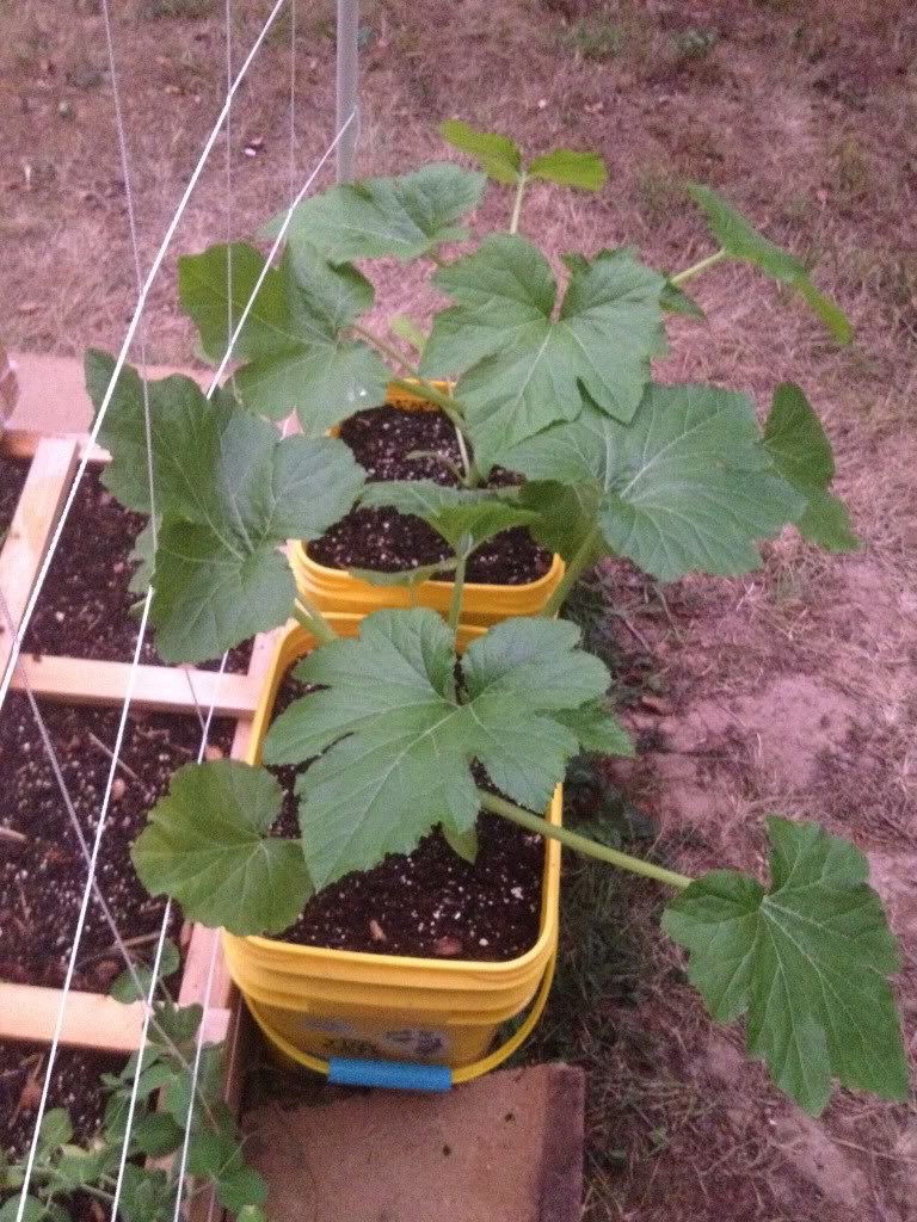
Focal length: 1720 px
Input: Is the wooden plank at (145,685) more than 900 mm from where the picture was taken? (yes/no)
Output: Yes
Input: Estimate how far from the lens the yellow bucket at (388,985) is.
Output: The camera is 132.7 cm from the yellow bucket at (388,985).
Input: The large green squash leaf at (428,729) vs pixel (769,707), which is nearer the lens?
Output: The large green squash leaf at (428,729) is in front.
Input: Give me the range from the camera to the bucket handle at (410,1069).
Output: The camera is 148.2 cm from the bucket handle at (410,1069).
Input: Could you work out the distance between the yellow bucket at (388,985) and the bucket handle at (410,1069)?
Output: About 18.9 cm apart.
